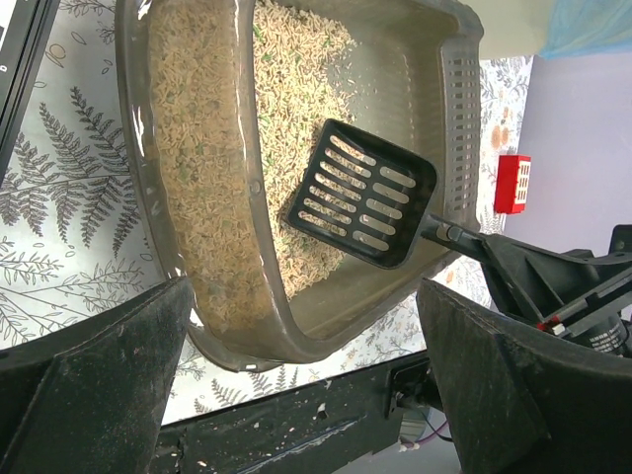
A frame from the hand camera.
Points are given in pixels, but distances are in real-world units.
How distant is point (511, 431) from point (75, 306)?

From point (75, 306) to point (511, 431) it is 0.242 metres.

Need depth of point (75, 306) from the camera.

Measured from the camera, point (75, 306) is 0.235 metres away.

How far does the camera sit from point (599, 63)?

The range from the camera to point (599, 63) is 0.676 metres.

distance camera point (125, 400)

From the viewpoint of this photo, point (125, 400) is 0.097 metres away.

Between point (470, 72) and point (599, 63), what's the distance?

The actual distance between point (470, 72) and point (599, 63) is close to 0.490 metres.

How far back from the lens is point (611, 184)?

Point (611, 184) is at a depth of 0.657 metres.

